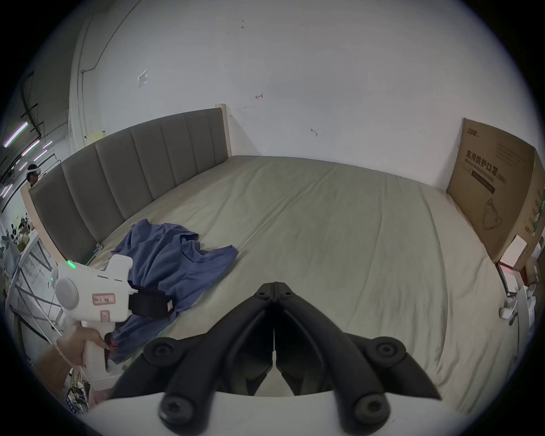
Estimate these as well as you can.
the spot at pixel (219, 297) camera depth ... 262mm.
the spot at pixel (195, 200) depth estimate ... 558mm.
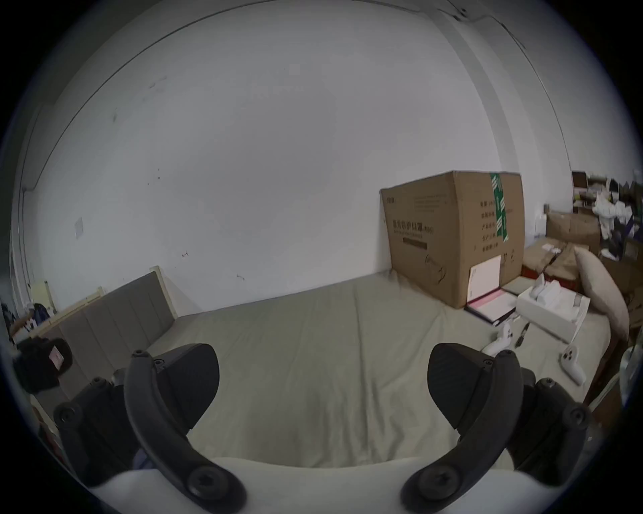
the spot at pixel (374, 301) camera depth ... 809mm.
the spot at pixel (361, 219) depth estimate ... 1079mm.
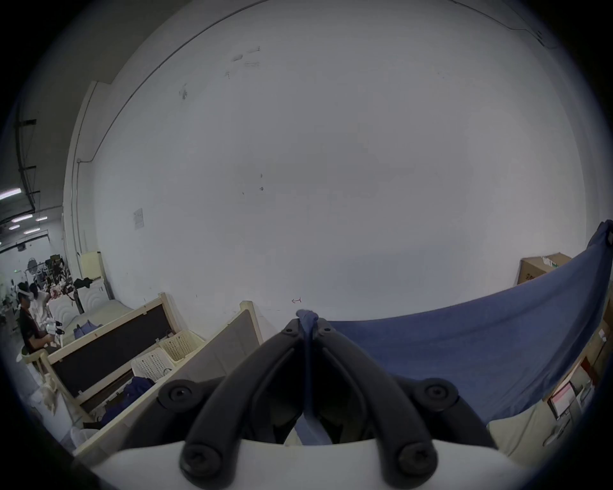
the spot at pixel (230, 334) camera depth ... 708mm.
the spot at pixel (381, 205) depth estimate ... 669mm.
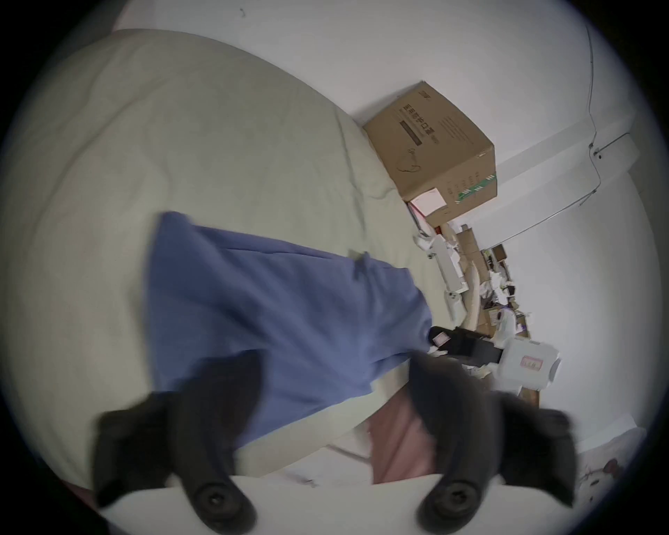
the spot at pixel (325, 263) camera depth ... 256mm.
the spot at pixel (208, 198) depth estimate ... 178mm.
